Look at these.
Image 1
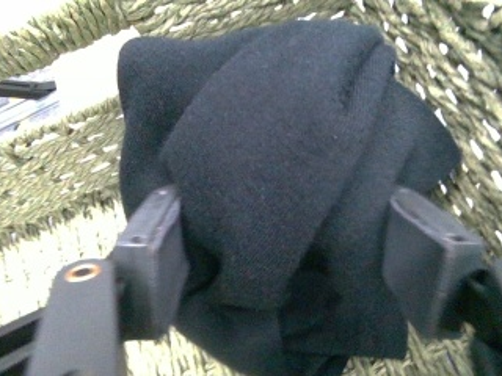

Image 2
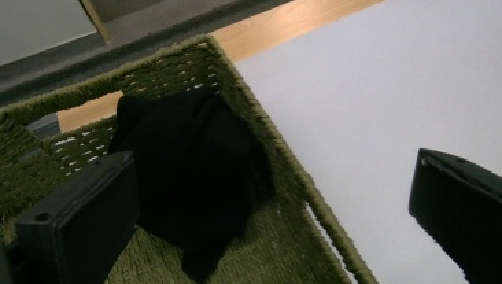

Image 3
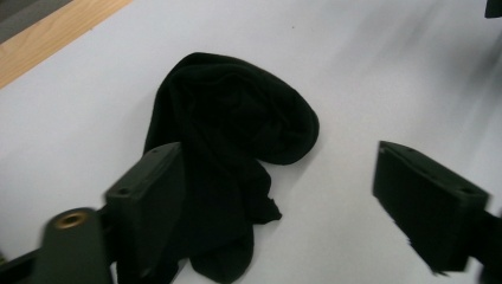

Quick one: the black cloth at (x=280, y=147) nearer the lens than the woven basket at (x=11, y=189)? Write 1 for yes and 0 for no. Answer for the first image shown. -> 1
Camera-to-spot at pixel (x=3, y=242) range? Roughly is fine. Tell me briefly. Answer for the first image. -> Roughly 206mm.
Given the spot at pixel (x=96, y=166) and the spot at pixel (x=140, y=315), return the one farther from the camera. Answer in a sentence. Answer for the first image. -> The spot at pixel (x=96, y=166) is the more distant one.
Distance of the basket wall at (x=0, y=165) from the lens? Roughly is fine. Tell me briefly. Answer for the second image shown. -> About 243mm.
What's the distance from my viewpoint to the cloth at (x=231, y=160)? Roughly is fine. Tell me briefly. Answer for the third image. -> Roughly 215mm.
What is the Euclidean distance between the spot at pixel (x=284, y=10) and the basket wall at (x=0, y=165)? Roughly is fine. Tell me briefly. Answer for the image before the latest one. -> Best guess: 424mm.
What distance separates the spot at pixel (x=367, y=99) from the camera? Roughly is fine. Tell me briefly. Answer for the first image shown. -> Depth: 79mm.
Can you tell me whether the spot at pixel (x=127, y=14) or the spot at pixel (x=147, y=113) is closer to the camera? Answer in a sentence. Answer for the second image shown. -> The spot at pixel (x=147, y=113) is nearer.
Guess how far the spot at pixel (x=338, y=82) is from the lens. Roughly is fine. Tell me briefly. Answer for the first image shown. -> 78mm or so.
